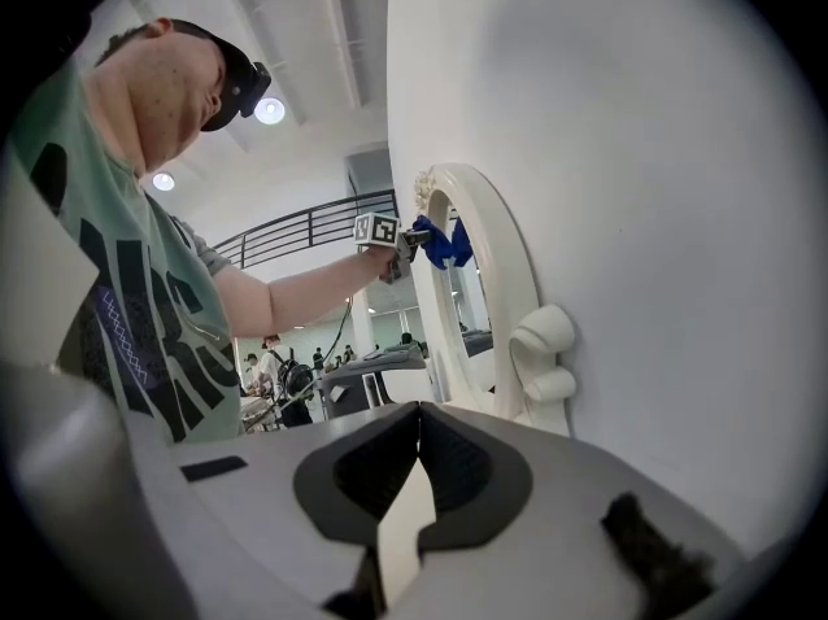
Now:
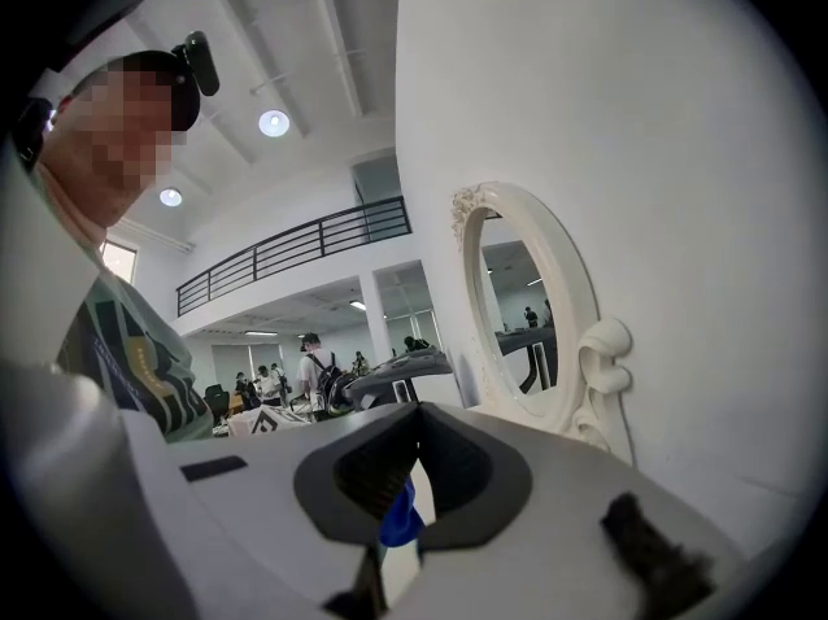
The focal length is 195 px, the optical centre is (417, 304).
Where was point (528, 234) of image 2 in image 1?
[466, 213]
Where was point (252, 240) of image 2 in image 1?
[242, 228]
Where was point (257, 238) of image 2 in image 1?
[247, 225]
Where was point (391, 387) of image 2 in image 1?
[360, 379]
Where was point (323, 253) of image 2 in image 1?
[311, 243]
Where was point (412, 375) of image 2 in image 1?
[382, 369]
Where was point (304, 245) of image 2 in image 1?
[292, 235]
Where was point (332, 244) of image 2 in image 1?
[321, 235]
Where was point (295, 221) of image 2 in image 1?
[285, 210]
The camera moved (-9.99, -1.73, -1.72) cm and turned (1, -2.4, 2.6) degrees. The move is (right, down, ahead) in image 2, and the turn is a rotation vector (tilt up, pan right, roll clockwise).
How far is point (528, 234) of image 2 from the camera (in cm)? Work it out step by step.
Same point in image 1: (466, 213)
Lens distortion: too large to triangulate
Depth: about 26.9 cm
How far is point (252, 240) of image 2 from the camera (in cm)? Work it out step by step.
Same point in image 1: (242, 228)
Lens distortion: too large to triangulate
Depth: about 316.0 cm
